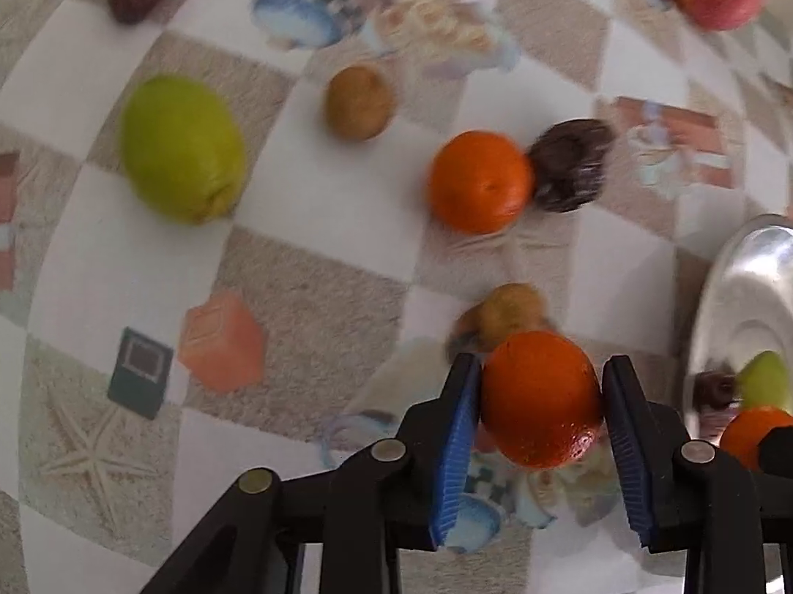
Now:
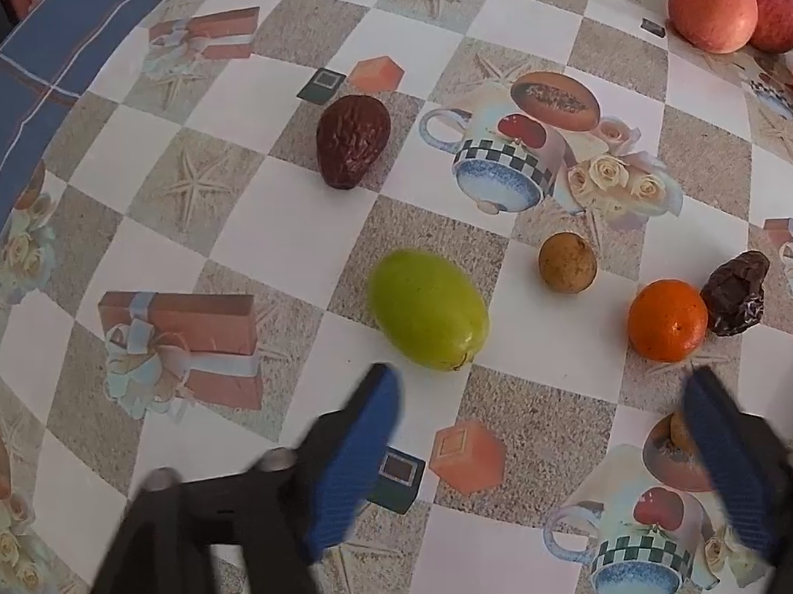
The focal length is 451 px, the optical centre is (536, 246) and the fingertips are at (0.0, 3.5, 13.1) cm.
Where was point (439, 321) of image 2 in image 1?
[179, 152]
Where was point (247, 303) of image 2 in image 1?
[13, 162]
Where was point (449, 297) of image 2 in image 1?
[196, 122]
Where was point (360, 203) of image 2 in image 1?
[143, 39]
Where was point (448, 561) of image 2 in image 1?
[204, 484]
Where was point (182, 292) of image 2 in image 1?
out of view
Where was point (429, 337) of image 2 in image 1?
[167, 174]
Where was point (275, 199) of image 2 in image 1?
[62, 41]
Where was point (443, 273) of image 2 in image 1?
[198, 98]
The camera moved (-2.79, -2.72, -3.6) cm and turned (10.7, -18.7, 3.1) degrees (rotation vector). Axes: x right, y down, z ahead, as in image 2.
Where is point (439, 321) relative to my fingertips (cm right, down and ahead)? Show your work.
Match in image 1: (179, 152)
Lens distortion: too large to triangulate
Depth by eye ~ 15.5 cm
Right of the camera = (x - centre x) * depth / focal length = (439 - 536) * 15.5 / 451 = -3.3 cm
Down from the camera = (y - centre y) * depth / focal length = (321 - 246) * 15.5 / 451 = 2.6 cm
Offset = (right, down, depth) - fingertips = (-3.3, 2.6, 15.5) - (0.0, 3.5, 13.1) = (-3.3, -0.9, 2.4) cm
Between the fingers? no
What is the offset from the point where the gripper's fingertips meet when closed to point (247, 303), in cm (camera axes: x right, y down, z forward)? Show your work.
Match in image 1: (13, 162)
Lens distortion: too large to triangulate
Depth by eye ~ 16.7 cm
Right of the camera ~ -12.7 cm
Down from the camera ~ 2.5 cm
Offset = (right, down, depth) - fingertips = (-12.7, 2.5, 16.7) - (0.0, 3.5, 13.1) = (-12.7, -1.0, 3.6) cm
Between the fingers? no
